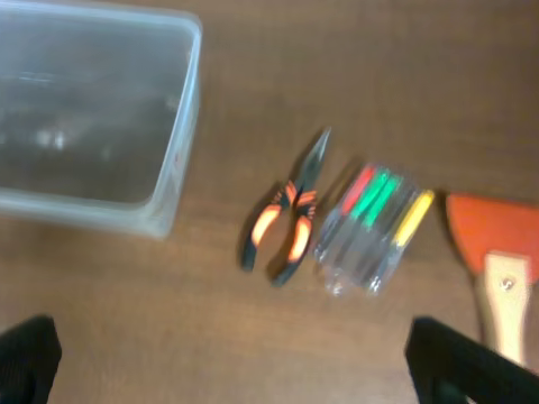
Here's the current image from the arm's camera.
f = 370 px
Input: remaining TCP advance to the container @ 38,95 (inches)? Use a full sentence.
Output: To be level with the container @ 38,95, the gripper must still advance 13.5 in.
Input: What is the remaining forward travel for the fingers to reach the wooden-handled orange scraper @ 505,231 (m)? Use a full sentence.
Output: Only counting the approach direction, the wooden-handled orange scraper @ 505,231 is forward of the fingertip plane by 0.216 m.
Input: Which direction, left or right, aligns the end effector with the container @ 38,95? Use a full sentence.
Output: Relative to the gripper, the container @ 38,95 is on the left.
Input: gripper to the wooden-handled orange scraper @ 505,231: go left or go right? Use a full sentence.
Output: With the gripper as reference, the wooden-handled orange scraper @ 505,231 sits to the right.
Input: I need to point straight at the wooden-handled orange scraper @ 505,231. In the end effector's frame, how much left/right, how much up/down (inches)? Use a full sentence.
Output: The in-plane displacement from the gripper axis to the wooden-handled orange scraper @ 505,231 amounts to 9.7 in right and 3.6 in down.
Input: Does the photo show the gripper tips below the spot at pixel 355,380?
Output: No.
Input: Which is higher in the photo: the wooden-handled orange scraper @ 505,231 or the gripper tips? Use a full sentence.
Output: The wooden-handled orange scraper @ 505,231 is higher in the photo.
